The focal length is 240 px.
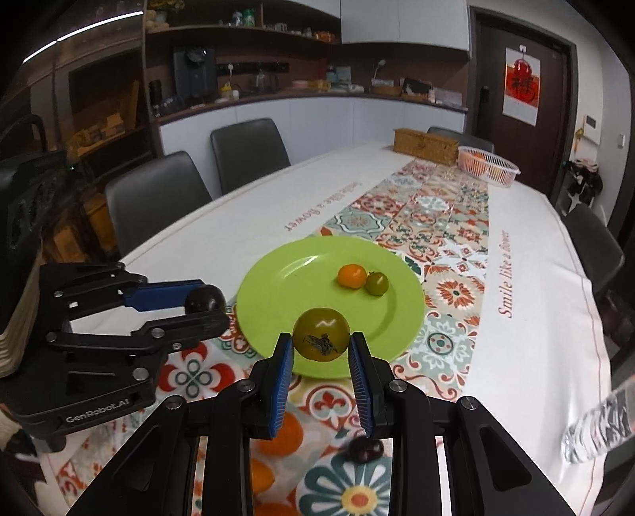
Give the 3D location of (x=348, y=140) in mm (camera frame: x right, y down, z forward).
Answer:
(214, -1063, 1745)

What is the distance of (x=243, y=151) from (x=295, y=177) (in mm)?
517

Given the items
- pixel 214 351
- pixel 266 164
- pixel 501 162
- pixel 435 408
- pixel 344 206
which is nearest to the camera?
pixel 435 408

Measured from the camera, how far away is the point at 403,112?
4.882ft

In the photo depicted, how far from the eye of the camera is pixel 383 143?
3.361 feet

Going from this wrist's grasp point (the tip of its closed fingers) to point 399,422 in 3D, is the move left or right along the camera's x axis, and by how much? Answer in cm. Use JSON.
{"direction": "right", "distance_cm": 2.3}

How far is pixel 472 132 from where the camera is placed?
58.57 inches

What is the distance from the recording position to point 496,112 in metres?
1.335

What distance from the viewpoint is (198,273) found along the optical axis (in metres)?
0.343

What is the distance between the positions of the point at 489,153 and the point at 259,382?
113.1 cm

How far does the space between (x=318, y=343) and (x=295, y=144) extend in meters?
1.452

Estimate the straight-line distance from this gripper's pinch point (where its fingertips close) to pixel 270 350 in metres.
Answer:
0.115

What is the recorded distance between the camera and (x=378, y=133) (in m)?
1.702

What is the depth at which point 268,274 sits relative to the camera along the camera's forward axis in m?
0.312

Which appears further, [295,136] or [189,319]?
[295,136]

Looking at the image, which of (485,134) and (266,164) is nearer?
(266,164)

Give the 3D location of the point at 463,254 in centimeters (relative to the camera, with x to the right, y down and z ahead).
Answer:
(23.8, -3.1, 36.2)

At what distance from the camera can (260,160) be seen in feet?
3.380

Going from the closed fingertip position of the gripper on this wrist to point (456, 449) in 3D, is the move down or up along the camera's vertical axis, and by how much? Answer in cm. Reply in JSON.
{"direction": "down", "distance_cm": 1.8}

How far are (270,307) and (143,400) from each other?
0.212 meters

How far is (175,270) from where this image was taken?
35.0 cm

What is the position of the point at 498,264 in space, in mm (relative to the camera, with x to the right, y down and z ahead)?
(303, -14, 339)

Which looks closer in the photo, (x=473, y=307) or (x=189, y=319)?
(x=189, y=319)

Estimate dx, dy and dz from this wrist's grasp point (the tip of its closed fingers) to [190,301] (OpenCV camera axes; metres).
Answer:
(-0.087, -0.018, 0.014)

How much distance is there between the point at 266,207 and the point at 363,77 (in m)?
2.041

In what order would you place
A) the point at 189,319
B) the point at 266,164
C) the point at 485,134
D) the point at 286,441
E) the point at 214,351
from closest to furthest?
the point at 189,319
the point at 286,441
the point at 214,351
the point at 266,164
the point at 485,134

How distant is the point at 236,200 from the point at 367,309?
0.422 meters
